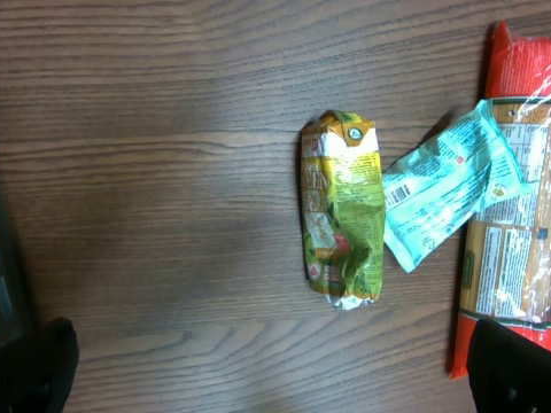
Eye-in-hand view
nearer to lens (point (168,68) / point (455,265))	point (168,68)
point (132,163) depth	29 centimetres
point (69,335) camera depth	9 centimetres
point (8,297) z-depth	24 centimetres
